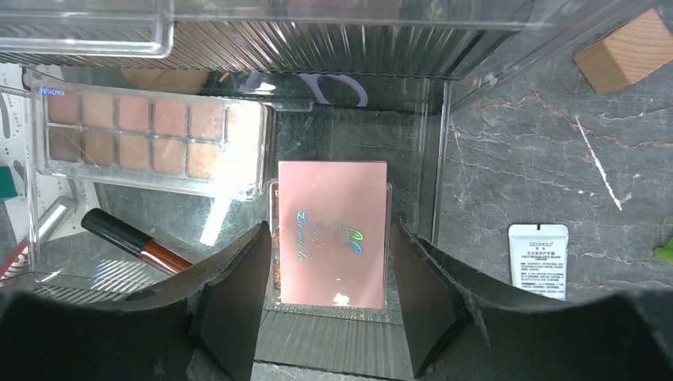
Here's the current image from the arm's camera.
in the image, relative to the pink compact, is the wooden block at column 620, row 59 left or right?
right
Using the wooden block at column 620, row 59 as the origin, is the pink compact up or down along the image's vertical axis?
down
